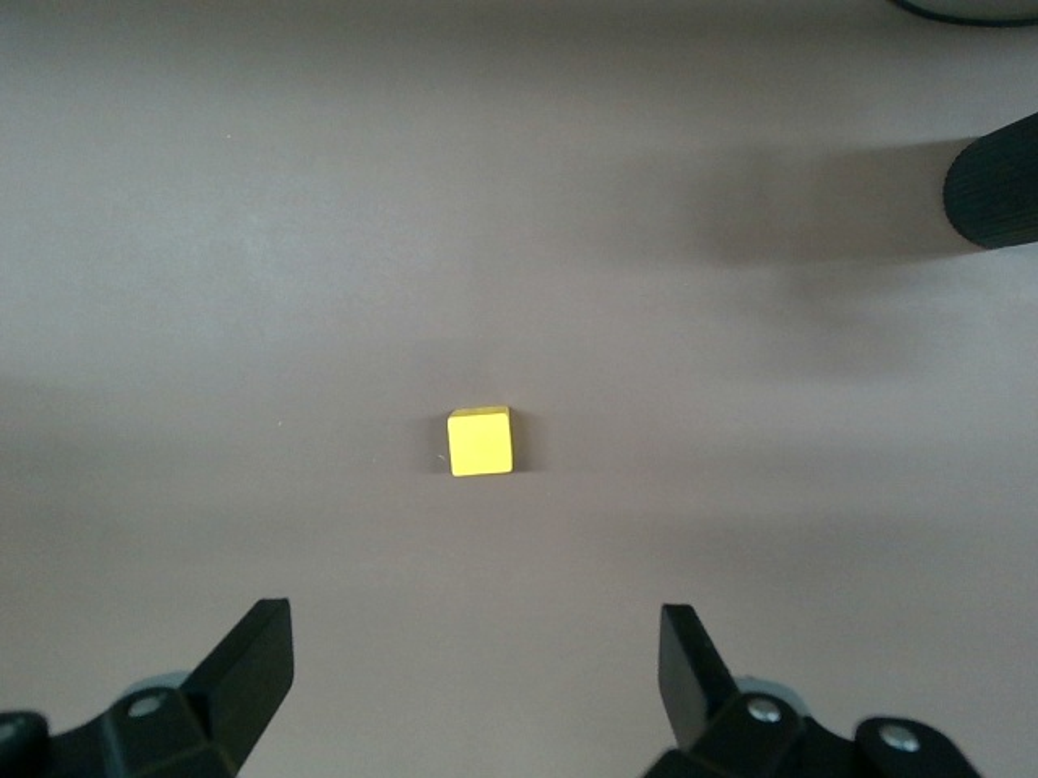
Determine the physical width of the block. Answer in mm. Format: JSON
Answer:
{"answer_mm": 49}
